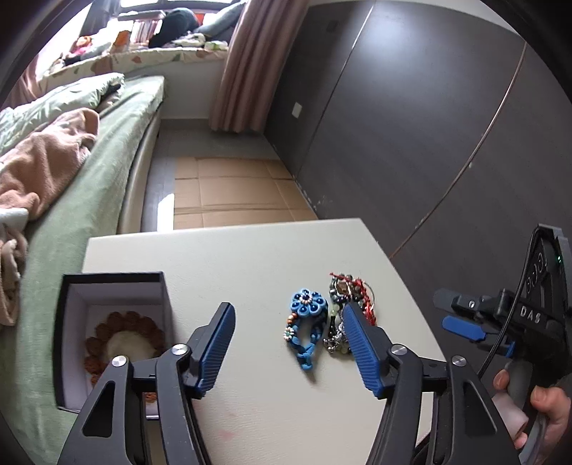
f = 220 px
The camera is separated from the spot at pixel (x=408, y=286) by 66 centimeters.
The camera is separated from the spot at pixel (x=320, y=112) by 97 centimeters.
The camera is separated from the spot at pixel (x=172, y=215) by 83 centimeters.
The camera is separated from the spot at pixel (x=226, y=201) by 98 centimeters.
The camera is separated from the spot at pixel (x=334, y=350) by 22 centimeters.
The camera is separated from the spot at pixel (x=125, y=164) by 40 centimeters.
